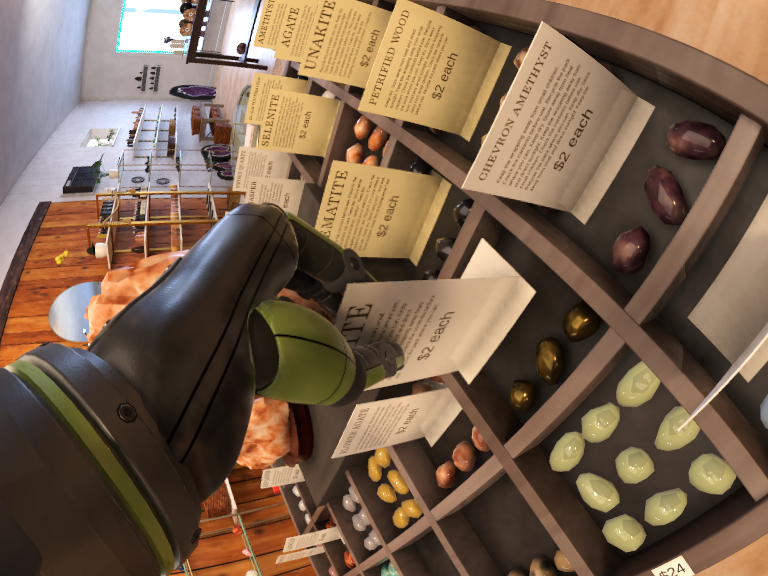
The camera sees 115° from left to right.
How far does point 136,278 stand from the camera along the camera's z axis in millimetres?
268

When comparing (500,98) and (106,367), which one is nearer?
(106,367)

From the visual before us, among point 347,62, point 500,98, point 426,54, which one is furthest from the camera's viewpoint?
point 347,62

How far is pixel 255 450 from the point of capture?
48.5cm

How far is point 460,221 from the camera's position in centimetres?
28.3

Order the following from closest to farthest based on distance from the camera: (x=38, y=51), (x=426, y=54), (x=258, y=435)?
(x=426, y=54) < (x=258, y=435) < (x=38, y=51)

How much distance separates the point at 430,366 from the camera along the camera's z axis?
0.24 metres

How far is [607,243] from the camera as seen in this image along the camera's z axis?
198mm

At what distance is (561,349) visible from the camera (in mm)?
223

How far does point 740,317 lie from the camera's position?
13.1 cm

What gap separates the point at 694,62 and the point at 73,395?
237mm

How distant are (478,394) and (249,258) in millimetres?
214

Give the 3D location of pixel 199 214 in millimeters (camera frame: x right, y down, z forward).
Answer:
(-2162, -861, 4091)

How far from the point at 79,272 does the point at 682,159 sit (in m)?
3.96

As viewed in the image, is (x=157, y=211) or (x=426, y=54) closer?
(x=426, y=54)

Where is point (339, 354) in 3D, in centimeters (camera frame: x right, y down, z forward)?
(-1.4, 2.0, 11.5)

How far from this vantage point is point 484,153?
0.528ft

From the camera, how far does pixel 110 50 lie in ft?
19.19

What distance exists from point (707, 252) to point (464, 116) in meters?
0.21

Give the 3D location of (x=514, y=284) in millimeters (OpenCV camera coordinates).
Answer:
(75, -2, 211)

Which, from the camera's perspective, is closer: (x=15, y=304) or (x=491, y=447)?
(x=491, y=447)

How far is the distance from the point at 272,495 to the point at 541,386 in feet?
7.50

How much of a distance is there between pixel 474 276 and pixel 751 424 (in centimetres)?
19.1
